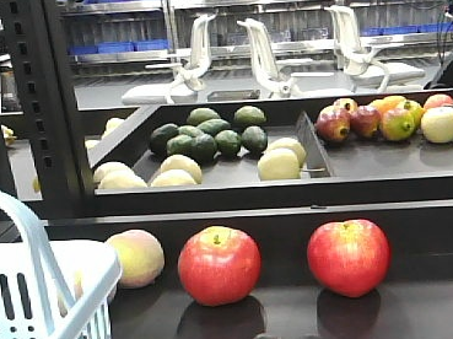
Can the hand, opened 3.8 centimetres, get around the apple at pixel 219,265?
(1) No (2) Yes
1
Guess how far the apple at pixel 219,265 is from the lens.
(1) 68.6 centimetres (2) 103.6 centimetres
1
